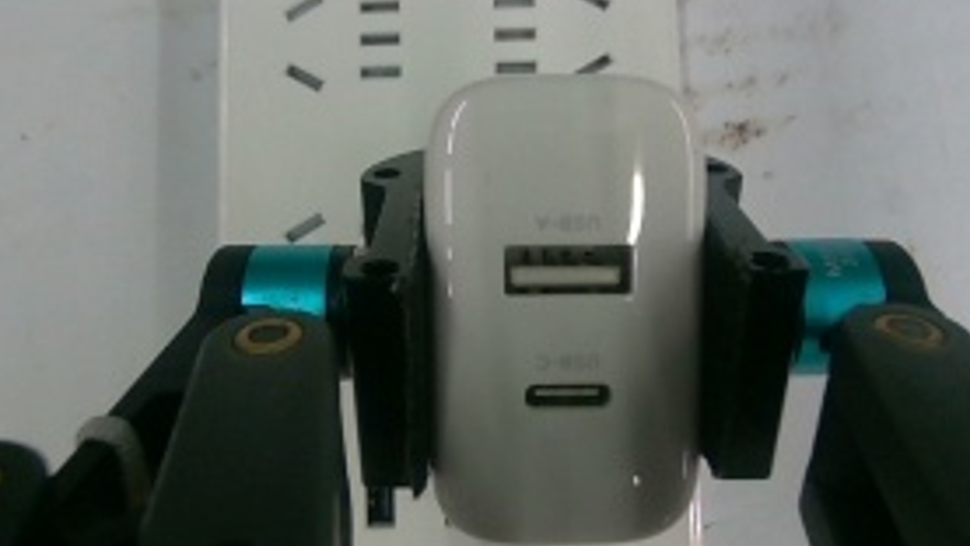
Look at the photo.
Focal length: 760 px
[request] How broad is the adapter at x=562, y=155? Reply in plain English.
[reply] The adapter at x=562, y=155 measures 1.3 inches across.
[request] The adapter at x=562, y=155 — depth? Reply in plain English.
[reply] The adapter at x=562, y=155 appears at a camera distance of 3.6 inches.
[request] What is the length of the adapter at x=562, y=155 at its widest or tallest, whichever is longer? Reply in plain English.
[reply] The longest side of the adapter at x=562, y=155 is approximately 2.3 inches.
